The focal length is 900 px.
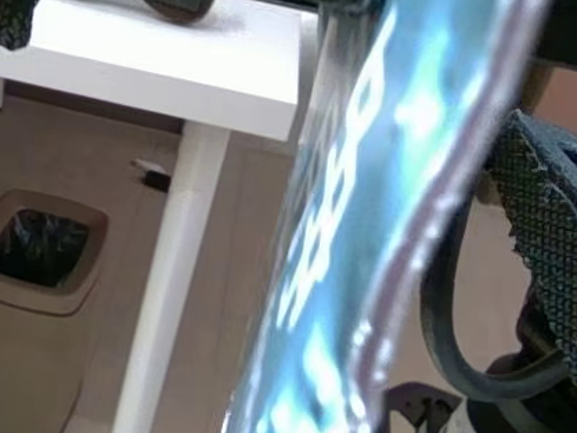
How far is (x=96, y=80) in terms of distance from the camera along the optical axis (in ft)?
2.191

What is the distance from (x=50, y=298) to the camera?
1.046m

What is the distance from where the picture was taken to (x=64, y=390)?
1.136 meters

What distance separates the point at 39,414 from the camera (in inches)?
45.43

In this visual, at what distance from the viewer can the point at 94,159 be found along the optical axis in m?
1.845

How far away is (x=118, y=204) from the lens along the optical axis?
1.754 m

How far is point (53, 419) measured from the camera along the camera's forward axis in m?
1.164

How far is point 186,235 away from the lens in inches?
30.91

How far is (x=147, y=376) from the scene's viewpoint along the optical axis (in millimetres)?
884
